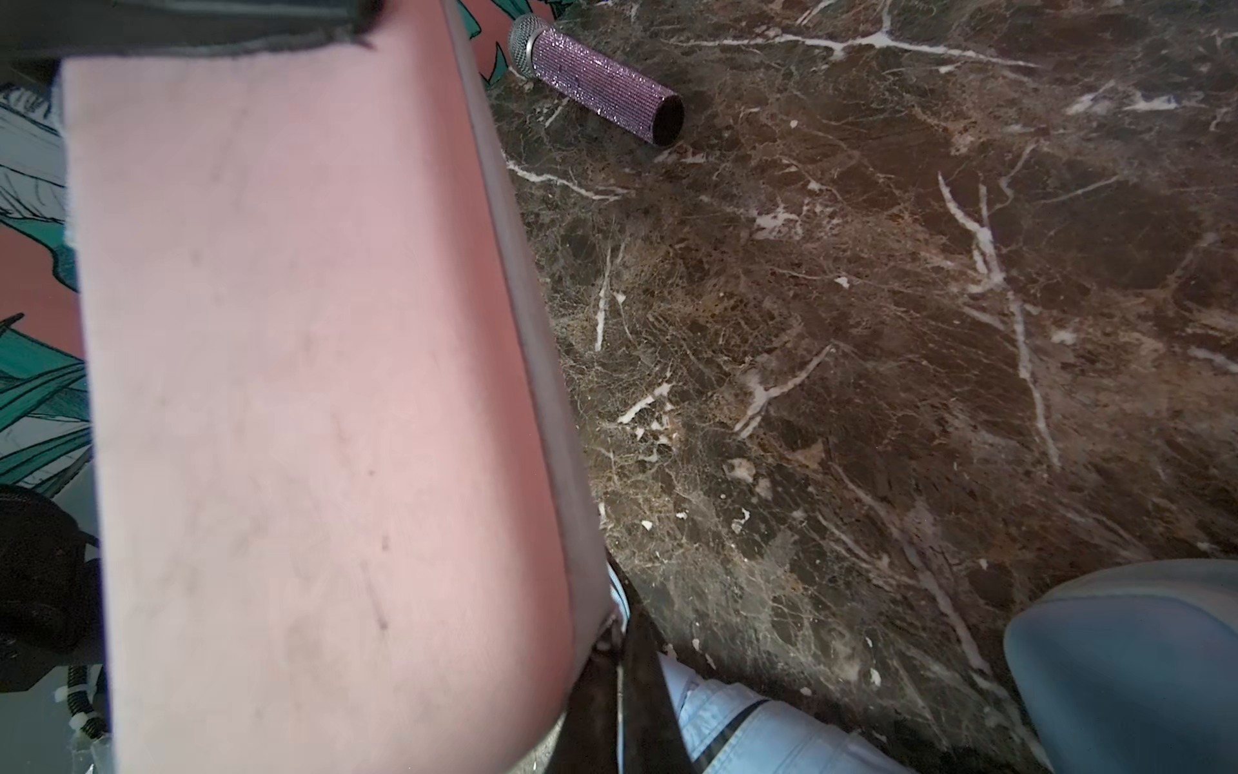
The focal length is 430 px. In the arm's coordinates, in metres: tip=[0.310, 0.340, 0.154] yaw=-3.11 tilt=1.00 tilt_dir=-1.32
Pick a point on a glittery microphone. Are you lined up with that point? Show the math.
Glittery microphone: at (608, 87)
Going straight down, the gripper lands at: (615, 645)
Error right in the image ≈ -0.035 m
Error up in the image ≈ 0.376 m
Image right, in the arm's axes = (cos(yaw), sin(yaw)) = (cos(-3.11), sin(-3.11)) = (-1.000, -0.032)
Image up, in the arm's axes = (-sin(yaw), cos(yaw)) = (0.032, -1.000)
Move = error right * image right + error up * image up = -0.035 * (-1.000, -0.032) + 0.376 * (0.032, -1.000) = (0.047, -0.375) m
Goal = tip + move = (0.310, 0.340) + (0.047, -0.375) = (0.357, -0.035) m
Distance to move = sqrt(0.047^2 + (-0.375)^2) = 0.378 m
Lined up (within 0.02 m)? 0.378 >= 0.02, so no
